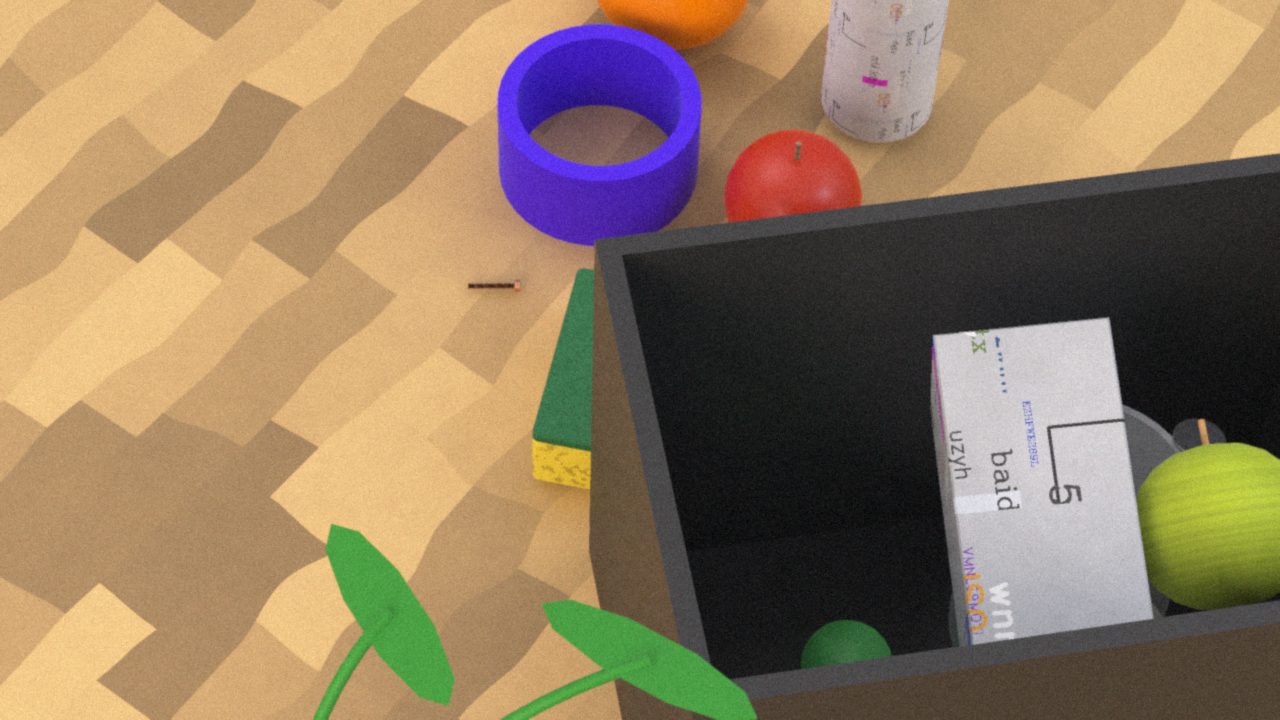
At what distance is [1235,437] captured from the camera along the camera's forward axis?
1.323 metres

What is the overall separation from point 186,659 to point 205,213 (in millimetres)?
237

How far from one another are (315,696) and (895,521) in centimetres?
26.0

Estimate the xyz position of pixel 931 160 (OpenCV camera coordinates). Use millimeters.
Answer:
(138, -94, 1452)

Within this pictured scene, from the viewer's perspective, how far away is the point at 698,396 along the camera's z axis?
1.224 meters

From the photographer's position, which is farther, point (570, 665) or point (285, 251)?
point (285, 251)

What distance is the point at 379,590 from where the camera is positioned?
2.833ft

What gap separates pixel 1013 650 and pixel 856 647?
210 mm

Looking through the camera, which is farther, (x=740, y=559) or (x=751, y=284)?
(x=740, y=559)

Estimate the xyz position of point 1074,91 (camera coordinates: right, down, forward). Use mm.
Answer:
(209, -129, 1478)

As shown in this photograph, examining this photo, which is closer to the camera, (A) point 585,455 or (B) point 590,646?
(B) point 590,646

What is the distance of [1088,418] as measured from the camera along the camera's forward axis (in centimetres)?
113.2

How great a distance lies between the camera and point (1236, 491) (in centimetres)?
111.4

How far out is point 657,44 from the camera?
1426mm

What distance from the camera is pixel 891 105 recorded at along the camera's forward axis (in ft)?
4.690

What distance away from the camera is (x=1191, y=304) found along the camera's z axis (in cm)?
123.3

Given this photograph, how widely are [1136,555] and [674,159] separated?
14.20 inches
